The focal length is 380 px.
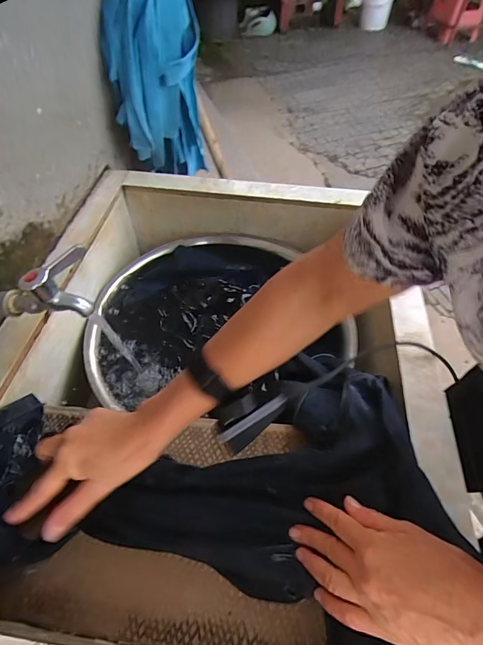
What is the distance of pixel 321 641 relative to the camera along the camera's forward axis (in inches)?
13.36

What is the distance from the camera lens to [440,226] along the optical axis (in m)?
0.186

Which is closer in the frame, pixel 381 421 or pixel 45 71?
pixel 381 421

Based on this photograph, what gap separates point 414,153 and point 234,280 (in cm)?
46.4

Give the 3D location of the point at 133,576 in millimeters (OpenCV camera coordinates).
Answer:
(-105, 245, 387)

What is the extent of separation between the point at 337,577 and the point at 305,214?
1.726 feet

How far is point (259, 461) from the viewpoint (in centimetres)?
39.8

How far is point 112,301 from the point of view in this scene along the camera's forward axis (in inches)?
24.57

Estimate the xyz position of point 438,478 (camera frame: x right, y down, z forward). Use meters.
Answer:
(0.191, 0.150, 0.376)

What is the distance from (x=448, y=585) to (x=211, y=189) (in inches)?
23.23

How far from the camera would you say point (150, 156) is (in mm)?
701

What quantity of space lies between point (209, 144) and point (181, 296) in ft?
1.251

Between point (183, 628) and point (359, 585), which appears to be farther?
point (183, 628)

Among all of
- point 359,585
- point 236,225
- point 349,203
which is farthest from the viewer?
point 236,225

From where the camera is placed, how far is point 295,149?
6.850 ft

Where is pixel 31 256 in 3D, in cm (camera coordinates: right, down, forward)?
(-28.9, -9.2, 51.3)

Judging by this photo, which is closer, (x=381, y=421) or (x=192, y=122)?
(x=381, y=421)

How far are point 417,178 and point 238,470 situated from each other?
0.321 metres

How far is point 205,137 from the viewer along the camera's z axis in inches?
30.37

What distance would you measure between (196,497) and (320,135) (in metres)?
2.313

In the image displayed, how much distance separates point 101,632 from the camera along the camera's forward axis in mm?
367

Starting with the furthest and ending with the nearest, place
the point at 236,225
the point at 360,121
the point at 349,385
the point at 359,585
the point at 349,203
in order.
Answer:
the point at 360,121
the point at 236,225
the point at 349,203
the point at 349,385
the point at 359,585

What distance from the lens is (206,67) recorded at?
233.1cm
